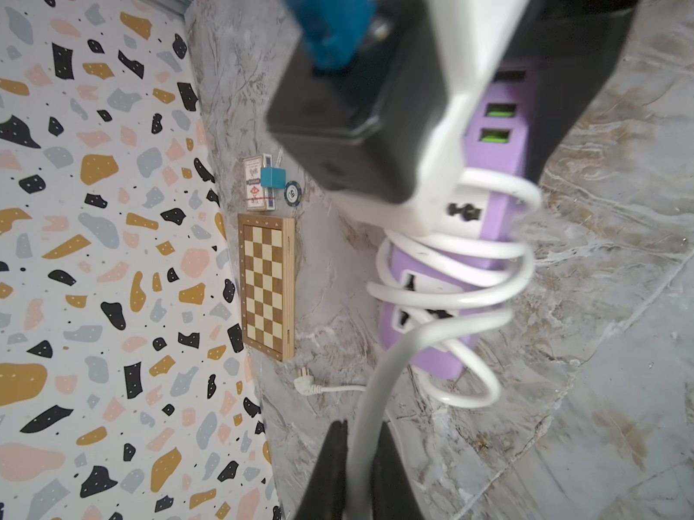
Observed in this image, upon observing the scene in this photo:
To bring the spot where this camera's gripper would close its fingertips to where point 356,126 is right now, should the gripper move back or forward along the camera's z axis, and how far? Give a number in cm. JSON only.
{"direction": "back", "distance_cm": 3.5}

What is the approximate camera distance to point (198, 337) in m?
0.58

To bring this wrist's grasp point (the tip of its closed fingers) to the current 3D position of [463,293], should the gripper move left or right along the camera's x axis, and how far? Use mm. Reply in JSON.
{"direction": "right", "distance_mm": 48}

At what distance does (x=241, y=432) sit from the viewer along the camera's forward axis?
2.029 feet

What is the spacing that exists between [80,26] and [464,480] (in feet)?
2.90

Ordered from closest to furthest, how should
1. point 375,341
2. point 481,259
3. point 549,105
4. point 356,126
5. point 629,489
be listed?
point 356,126
point 549,105
point 481,259
point 629,489
point 375,341

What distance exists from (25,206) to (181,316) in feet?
0.84

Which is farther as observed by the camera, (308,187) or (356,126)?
(308,187)

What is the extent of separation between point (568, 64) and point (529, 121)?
0.02 meters

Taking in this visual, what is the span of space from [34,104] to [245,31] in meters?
0.33

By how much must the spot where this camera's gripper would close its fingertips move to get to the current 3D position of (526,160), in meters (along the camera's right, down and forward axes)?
(0.075, -0.095, 0.035)

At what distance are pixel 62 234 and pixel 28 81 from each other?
21.3 centimetres

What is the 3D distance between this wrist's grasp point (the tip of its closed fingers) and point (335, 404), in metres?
0.44

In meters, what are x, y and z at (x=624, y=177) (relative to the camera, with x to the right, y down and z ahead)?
(0.247, -0.068, 0.249)

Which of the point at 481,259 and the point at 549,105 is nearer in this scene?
the point at 549,105

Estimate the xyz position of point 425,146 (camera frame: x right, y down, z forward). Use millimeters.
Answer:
(20, -26, 73)

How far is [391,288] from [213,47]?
65.7 cm

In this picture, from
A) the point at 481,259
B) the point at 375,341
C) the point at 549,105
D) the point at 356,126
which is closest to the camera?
the point at 356,126

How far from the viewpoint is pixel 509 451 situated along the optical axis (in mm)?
329

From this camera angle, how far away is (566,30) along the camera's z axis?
0.290ft

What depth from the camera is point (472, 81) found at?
73mm

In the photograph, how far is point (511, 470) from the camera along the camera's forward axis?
331 mm

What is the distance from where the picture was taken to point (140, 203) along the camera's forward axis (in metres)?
0.54

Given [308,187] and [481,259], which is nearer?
[481,259]

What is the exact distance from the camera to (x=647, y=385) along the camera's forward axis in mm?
251

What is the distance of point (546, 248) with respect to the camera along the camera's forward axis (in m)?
0.29

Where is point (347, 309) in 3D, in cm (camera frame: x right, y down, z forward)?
(0.2, 7.4, 45.7)
